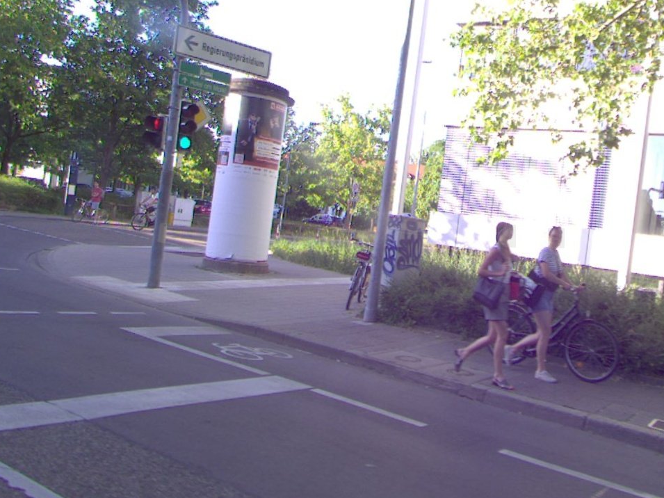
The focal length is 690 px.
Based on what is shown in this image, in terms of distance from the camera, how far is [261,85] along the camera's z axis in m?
15.6

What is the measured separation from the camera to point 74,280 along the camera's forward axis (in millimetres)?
12683

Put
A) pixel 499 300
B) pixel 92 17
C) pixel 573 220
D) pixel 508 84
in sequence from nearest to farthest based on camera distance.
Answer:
pixel 499 300, pixel 508 84, pixel 573 220, pixel 92 17

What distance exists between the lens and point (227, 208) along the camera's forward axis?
51.6ft

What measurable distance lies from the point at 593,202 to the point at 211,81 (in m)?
13.7

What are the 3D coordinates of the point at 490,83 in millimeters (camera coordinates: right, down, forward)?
(2769, -2805, 11684)

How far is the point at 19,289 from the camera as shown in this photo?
1079 cm

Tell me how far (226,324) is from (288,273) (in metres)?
7.24

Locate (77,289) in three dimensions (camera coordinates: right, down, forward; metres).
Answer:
(-3.89, 0.60, 11.72)

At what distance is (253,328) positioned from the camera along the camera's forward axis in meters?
9.36

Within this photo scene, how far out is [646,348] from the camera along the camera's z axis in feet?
26.1

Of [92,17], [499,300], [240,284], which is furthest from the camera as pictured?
[92,17]

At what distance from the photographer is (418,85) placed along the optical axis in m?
21.5

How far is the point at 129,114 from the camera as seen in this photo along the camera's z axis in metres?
38.1

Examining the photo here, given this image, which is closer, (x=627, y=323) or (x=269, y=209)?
(x=627, y=323)

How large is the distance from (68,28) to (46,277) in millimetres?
23483

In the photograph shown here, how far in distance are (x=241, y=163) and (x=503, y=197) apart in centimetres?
1114

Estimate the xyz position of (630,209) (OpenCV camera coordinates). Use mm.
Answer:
(7622, -970, 16563)

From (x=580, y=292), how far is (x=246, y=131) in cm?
961

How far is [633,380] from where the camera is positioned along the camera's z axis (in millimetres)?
7902

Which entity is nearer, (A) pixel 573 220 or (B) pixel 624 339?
(B) pixel 624 339

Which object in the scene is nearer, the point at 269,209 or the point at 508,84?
the point at 508,84

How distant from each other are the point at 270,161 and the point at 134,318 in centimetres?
685
